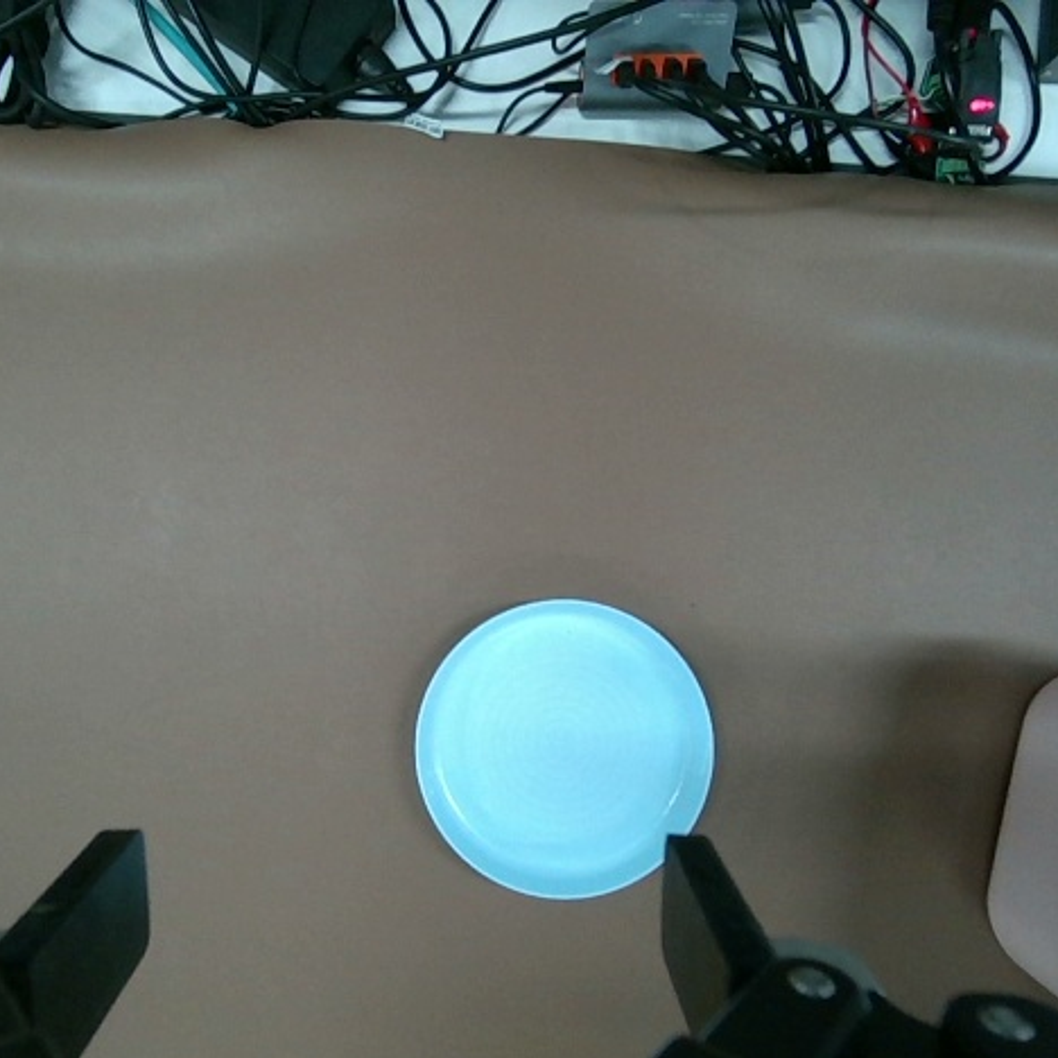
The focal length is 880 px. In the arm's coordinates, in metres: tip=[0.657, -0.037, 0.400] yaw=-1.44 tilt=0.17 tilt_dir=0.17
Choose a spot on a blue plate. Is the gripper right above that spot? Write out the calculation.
Blue plate: at (566, 729)
Spot straight below the gripper: (449, 702)
Gap right in the image ~ 0.074 m
Gap up in the image ~ -0.018 m
Image right, in the arm's axes = (cos(yaw), sin(yaw)) = (cos(-1.44), sin(-1.44)) = (0.130, -0.991)
Image up, in the arm's axes = (-sin(yaw), cos(yaw)) = (0.991, 0.130)
Move = gap right * image right + gap up * image up = 0.074 * (0.130, -0.991) + (-0.018) * (0.991, 0.130) = (-0.008, -0.076) m
Target = tip + move = (0.657, -0.037) + (-0.008, -0.076) = (0.649, -0.113) m
Length of the move = sqrt((-0.008)**2 + (-0.076)**2) = 0.076 m
Lined up (within 0.02 m)? 0.076 >= 0.02, so no
